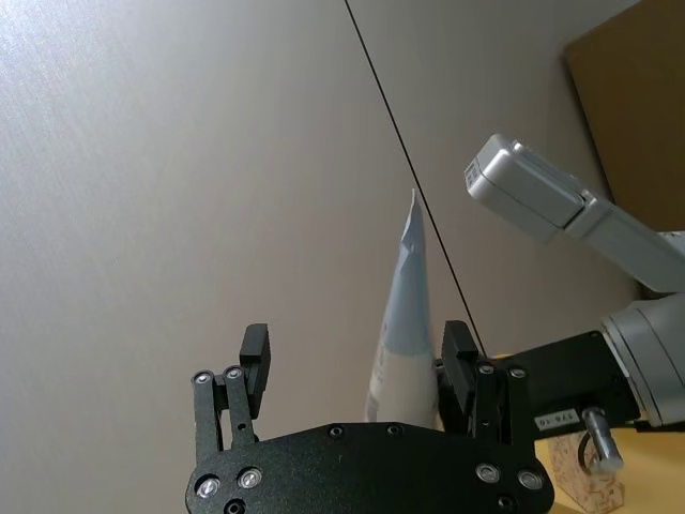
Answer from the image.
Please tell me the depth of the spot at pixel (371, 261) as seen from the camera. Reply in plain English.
Approximately 0.526 m.
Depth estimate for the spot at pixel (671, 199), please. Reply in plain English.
I'd estimate 0.733 m.
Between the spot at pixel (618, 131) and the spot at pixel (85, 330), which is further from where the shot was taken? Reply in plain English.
The spot at pixel (618, 131) is the more distant one.
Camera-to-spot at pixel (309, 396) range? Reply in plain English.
The camera is 0.465 m from the spot at pixel (309, 396).
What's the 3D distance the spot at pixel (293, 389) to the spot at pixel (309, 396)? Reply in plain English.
Close to 0.022 m.
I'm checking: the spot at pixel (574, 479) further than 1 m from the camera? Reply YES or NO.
NO
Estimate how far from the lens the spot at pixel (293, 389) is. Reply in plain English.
The camera is 0.456 m from the spot at pixel (293, 389).
